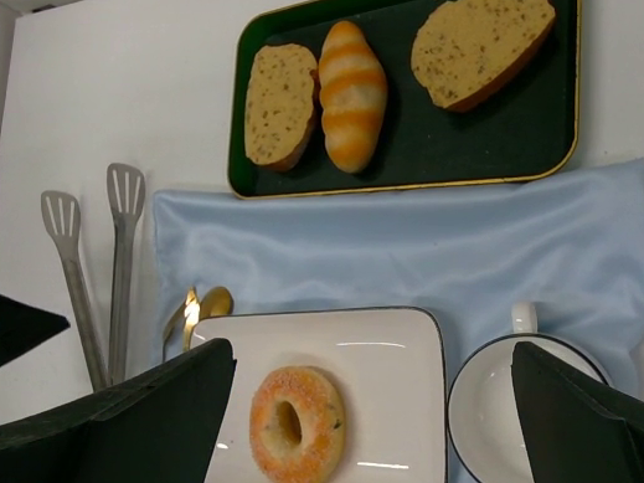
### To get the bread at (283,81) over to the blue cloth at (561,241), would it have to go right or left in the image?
Right

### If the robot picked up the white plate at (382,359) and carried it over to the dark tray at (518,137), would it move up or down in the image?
Up

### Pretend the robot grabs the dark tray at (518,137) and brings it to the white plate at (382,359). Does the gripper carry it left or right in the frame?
Left

